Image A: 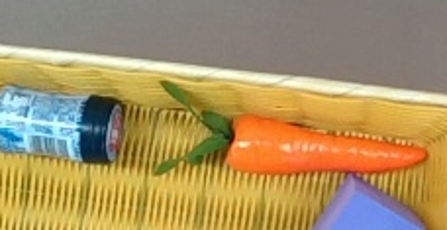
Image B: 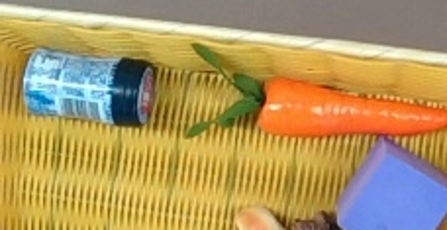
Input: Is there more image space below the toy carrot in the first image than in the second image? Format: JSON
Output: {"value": "no"}
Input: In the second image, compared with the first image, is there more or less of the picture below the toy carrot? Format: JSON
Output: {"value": "more"}
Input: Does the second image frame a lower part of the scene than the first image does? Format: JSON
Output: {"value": "yes"}
